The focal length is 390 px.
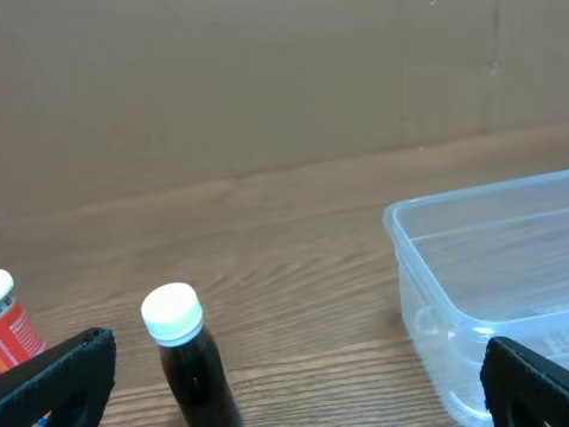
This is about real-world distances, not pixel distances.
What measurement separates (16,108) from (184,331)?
0.527 metres

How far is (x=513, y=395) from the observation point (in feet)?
0.264

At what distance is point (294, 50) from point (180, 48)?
0.516 feet

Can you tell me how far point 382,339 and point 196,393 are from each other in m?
0.155

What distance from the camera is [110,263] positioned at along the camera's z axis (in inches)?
18.28

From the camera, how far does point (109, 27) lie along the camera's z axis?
1.688 ft

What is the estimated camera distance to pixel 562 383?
6.7 centimetres

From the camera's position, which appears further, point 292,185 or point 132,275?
point 292,185

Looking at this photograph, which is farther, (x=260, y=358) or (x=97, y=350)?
(x=260, y=358)

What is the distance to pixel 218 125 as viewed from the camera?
589 mm

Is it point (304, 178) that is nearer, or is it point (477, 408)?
point (477, 408)

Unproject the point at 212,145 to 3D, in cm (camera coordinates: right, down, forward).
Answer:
(-11.1, -10.6, 60.4)

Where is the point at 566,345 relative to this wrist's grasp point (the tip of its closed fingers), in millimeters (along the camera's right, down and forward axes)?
(132, 29, 82)

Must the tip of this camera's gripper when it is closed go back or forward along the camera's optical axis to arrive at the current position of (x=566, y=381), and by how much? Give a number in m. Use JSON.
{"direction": "back", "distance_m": 0.027}

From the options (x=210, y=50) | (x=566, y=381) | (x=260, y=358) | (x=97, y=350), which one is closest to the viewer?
(x=566, y=381)

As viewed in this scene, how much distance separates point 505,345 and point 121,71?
58.1 centimetres

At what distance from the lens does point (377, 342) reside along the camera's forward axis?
30.0 centimetres

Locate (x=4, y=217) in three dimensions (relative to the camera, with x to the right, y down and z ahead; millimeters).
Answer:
(-454, 7, 636)

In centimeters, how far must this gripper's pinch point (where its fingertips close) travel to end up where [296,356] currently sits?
22.1

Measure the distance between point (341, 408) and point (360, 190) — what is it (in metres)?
0.317

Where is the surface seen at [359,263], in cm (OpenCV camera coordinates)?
(7.6, 5.1, 38.8)

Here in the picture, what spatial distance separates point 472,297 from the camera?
12.65 inches

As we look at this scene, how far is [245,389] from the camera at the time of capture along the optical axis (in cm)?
28.4

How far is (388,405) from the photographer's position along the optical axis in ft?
0.833

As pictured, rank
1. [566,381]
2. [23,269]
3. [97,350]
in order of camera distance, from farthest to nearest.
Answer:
[23,269] > [97,350] > [566,381]

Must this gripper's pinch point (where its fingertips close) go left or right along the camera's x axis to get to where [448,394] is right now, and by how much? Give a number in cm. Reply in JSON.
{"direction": "right", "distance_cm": 10.0}

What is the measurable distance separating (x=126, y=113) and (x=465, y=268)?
0.499 meters
